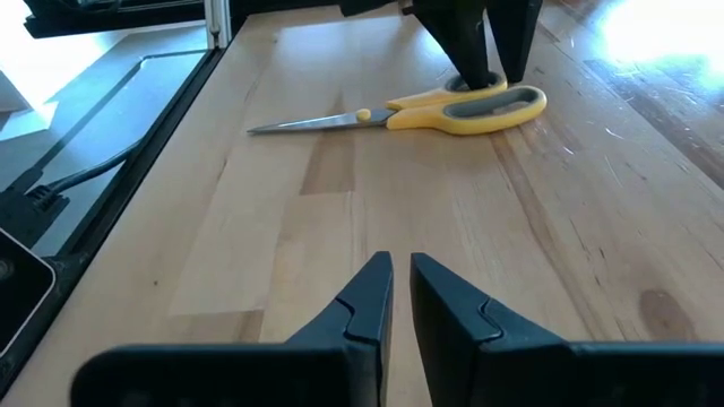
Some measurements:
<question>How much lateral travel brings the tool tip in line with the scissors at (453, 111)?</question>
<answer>4.2 cm to the right</answer>
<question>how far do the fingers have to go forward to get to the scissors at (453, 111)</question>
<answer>14.3 cm</answer>
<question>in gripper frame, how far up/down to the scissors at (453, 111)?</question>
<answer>2.9 cm up</answer>
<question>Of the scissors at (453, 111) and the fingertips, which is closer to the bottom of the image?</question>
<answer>the fingertips</answer>
